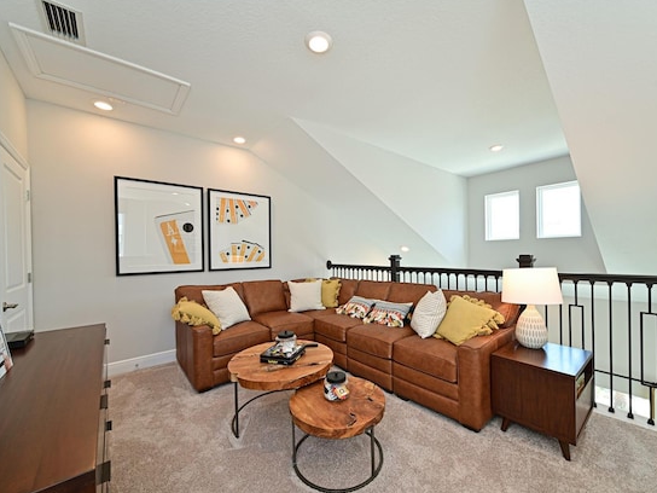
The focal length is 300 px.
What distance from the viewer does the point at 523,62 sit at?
212 cm

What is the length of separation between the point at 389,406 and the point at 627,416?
171 cm

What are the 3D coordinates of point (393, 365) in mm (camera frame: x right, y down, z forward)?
(568, 1026, 2496)

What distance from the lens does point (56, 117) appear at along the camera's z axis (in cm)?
299

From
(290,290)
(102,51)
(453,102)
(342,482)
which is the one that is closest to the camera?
(342,482)

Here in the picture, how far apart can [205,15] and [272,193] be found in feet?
8.51

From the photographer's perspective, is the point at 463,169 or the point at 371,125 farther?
the point at 463,169

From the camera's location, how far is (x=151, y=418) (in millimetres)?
2331

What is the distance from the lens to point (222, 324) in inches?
121

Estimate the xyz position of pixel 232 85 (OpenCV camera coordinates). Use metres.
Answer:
(-0.80, -1.36, 2.58)

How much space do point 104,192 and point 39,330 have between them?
55.3 inches

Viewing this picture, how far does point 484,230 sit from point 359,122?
3309 mm

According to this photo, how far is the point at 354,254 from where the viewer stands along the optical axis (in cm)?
524

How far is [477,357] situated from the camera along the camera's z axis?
1.96 meters

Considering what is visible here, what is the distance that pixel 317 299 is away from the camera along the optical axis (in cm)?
387

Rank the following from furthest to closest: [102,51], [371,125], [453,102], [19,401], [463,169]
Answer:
[463,169], [371,125], [453,102], [102,51], [19,401]

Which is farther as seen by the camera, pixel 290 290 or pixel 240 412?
pixel 290 290

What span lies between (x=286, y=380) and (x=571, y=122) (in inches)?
105

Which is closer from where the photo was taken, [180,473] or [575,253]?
[180,473]

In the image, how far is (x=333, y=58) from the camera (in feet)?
7.11

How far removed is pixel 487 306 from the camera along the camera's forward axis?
7.80ft

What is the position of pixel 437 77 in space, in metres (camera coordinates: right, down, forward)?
(0.89, -1.35, 2.34)

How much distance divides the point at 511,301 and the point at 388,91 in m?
1.99
